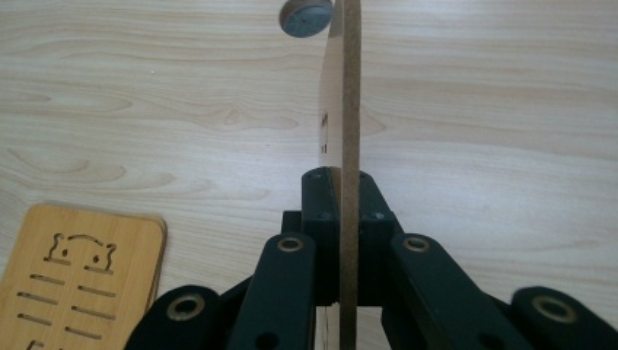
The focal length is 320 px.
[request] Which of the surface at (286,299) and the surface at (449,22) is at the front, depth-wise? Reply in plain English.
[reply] Checking the surface at (286,299) against the surface at (449,22), the one with less depth is the surface at (286,299).
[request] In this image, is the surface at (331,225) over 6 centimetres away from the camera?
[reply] yes
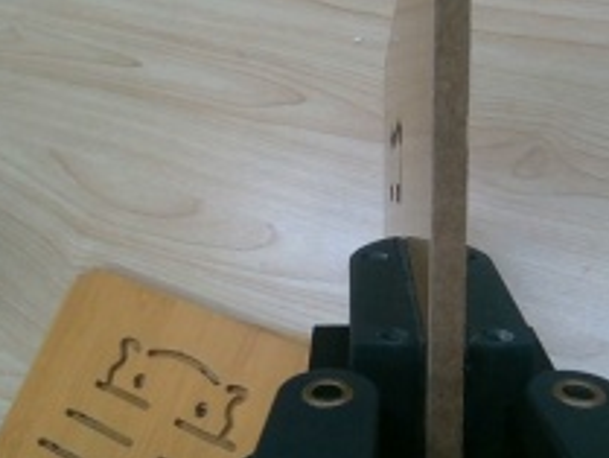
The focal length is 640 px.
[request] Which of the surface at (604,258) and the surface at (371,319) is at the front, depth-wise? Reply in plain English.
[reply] Checking the surface at (604,258) against the surface at (371,319), the one with less depth is the surface at (371,319).
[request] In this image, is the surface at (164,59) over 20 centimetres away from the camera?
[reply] yes
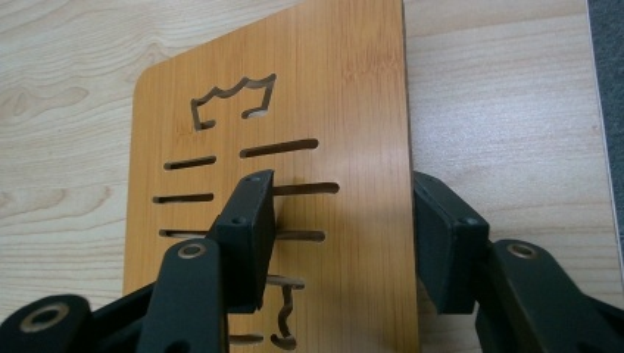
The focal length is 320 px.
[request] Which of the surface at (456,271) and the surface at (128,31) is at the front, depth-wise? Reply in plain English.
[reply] Checking the surface at (456,271) against the surface at (128,31), the one with less depth is the surface at (456,271).
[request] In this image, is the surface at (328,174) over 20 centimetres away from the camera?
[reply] no
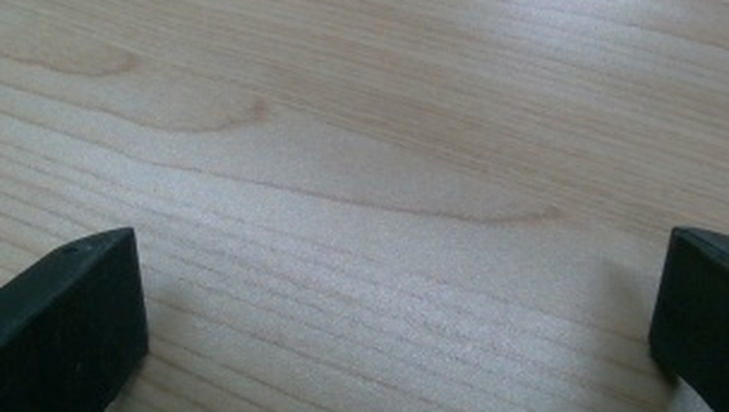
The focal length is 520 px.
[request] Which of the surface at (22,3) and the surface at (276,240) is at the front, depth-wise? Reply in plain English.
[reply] Checking the surface at (22,3) against the surface at (276,240), the one with less depth is the surface at (276,240).
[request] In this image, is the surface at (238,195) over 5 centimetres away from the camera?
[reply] yes
